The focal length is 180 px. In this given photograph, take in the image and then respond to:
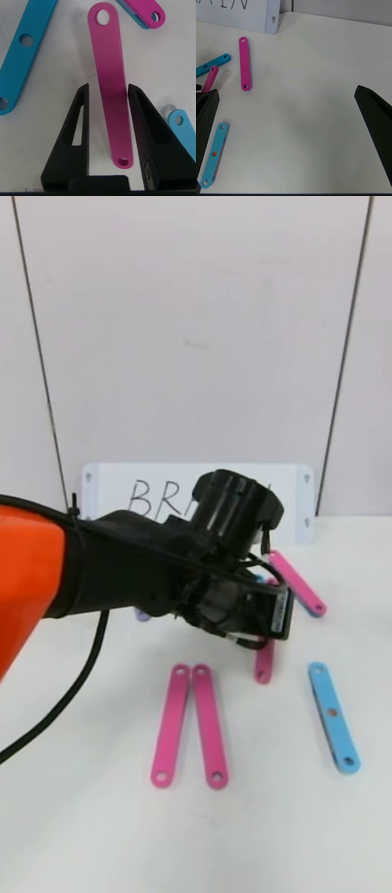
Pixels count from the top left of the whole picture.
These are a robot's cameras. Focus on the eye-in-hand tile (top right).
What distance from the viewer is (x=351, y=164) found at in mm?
325

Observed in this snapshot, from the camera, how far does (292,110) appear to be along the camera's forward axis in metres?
0.35

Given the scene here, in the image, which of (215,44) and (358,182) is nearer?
(358,182)

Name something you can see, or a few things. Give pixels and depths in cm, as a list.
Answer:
- light-blue strip [214, 152]: 31.7 cm

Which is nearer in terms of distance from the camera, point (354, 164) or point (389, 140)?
point (389, 140)

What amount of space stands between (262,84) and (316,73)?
11.5 cm

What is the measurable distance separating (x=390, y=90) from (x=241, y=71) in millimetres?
304

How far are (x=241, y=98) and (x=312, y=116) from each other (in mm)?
149

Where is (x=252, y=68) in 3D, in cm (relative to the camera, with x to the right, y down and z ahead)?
(-9.2, -6.6, 38.2)

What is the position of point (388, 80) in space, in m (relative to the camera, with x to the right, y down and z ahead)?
(0.188, -0.036, 0.379)

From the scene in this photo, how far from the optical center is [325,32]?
0.41 meters

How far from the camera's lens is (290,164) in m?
0.32

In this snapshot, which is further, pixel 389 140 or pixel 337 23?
pixel 337 23

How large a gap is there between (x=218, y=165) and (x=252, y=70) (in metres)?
0.20

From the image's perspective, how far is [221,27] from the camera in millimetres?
414

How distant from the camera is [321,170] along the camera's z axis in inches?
12.59

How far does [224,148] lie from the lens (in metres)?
0.33

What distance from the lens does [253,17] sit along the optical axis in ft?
1.29
